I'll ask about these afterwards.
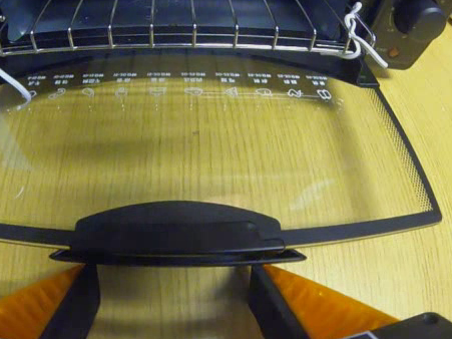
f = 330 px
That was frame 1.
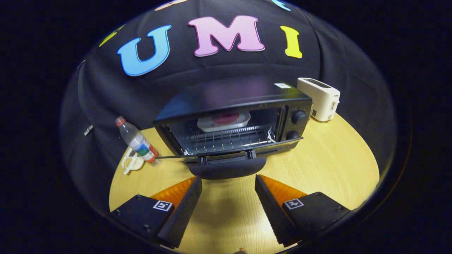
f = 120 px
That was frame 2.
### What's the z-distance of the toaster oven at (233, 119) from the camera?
around 33.3 cm

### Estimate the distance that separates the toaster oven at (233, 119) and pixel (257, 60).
around 45.3 cm

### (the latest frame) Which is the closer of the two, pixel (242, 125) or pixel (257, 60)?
pixel (242, 125)

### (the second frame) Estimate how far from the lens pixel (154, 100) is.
around 52.8 cm

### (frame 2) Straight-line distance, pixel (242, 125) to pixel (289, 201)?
around 26.8 cm

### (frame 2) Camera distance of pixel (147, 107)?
around 54.3 cm

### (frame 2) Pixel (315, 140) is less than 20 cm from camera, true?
no

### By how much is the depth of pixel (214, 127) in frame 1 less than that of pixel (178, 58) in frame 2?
21.3 cm

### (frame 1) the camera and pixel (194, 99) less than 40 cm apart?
yes

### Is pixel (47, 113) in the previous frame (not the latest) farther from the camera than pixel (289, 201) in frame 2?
yes

